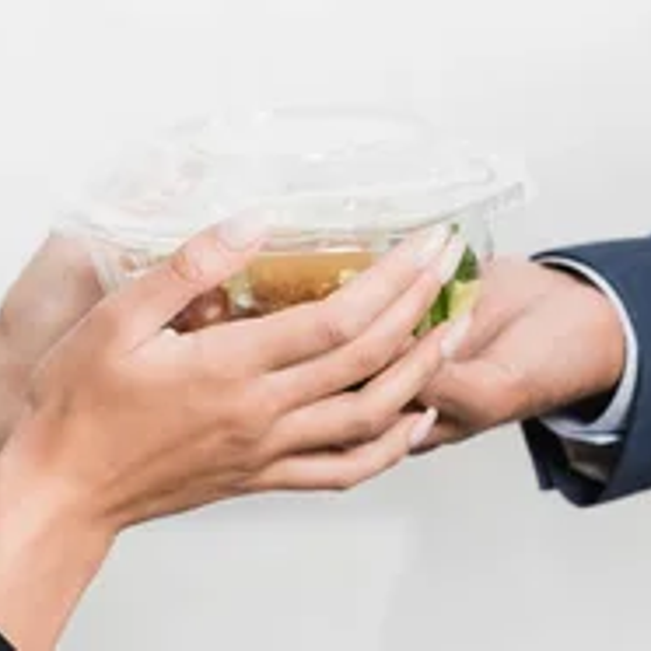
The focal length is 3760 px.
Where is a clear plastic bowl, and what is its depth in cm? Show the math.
Position in the image: (299, 201)
Endpoints: (68, 218), (523, 190)
Apparent span = √((523 − 68)² + (218 − 190)²) = 456 px
Physical span ≈ 16.8 cm
Depth = focal length × physical span / apparent span = 3760 × 16.8 / 456 = 138.5 cm
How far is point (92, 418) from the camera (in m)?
1.31
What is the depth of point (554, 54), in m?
1.70
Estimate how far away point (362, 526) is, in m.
1.77
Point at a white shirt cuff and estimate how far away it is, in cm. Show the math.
Position in the image: (624, 386)
Endpoints: (593, 271), (600, 442)
Apparent span = √((600 − 593)² + (442 − 271)²) = 171 px
Physical span ≈ 7.1 cm
Depth = focal length × physical span / apparent span = 3760 × 7.1 / 171 = 156.1 cm
